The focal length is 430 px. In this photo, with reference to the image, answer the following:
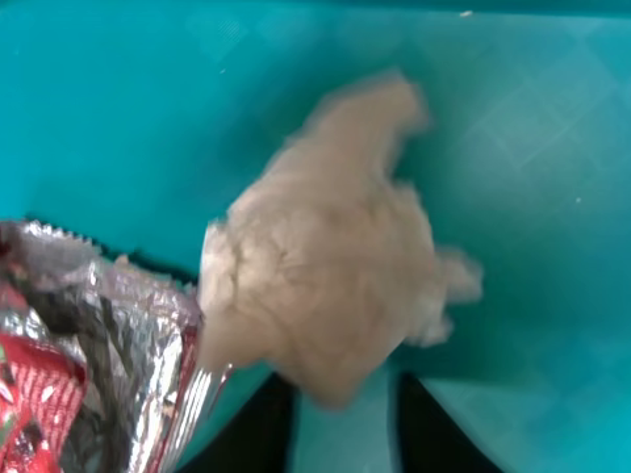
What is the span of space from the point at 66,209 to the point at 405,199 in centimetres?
8.9

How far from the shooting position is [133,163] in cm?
11.2

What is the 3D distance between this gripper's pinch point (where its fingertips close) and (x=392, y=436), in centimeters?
2.6

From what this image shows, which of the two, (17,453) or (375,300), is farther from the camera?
(17,453)

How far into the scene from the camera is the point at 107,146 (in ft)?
0.37

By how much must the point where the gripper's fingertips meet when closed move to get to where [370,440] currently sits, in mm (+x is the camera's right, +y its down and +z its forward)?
(8, 19, 15)

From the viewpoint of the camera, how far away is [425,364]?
10.3cm

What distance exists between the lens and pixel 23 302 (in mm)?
104

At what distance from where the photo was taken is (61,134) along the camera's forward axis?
0.11 m

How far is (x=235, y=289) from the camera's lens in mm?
93

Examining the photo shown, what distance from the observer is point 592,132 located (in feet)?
0.29

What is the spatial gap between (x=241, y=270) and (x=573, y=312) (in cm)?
7.7

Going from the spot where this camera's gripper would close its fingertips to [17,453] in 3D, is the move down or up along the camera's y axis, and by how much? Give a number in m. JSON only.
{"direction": "down", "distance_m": 0.021}

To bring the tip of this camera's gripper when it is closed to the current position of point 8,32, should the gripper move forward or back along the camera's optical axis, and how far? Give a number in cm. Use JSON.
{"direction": "forward", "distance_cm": 1.8}

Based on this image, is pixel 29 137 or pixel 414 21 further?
pixel 29 137

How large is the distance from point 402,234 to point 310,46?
0.05 metres

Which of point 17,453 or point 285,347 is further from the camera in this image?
point 17,453

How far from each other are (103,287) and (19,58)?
63 mm

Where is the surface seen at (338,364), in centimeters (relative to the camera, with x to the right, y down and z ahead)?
(0.5, 2.7, 9.0)

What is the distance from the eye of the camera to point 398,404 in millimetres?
83

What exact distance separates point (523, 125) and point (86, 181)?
0.356 ft

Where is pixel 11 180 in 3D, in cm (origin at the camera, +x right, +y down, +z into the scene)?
(-8.1, -1.5, 12.0)

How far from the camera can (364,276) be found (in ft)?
0.29

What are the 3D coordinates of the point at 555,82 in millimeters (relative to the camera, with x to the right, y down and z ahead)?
(52, -33, 88)

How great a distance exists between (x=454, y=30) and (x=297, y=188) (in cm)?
4.8
